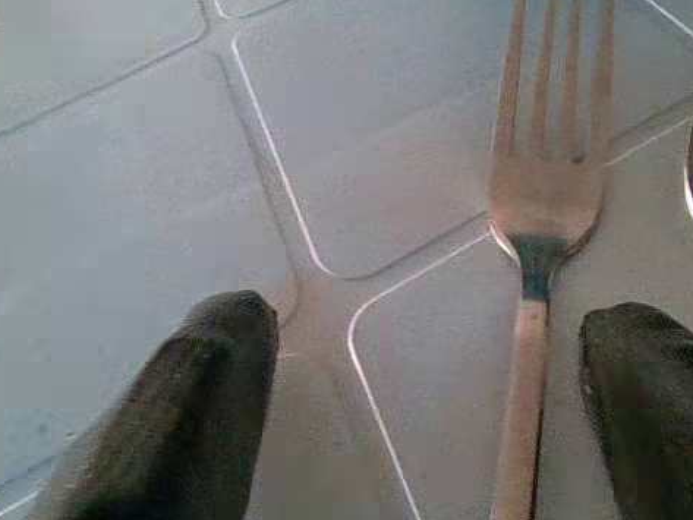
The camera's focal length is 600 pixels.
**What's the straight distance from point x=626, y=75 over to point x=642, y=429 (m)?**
0.087 m

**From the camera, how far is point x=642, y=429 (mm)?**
78 mm

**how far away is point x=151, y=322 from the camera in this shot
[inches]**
4.6 in

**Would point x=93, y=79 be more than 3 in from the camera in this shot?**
Yes

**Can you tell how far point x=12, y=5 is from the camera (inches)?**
8.0 in

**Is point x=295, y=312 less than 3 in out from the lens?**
No

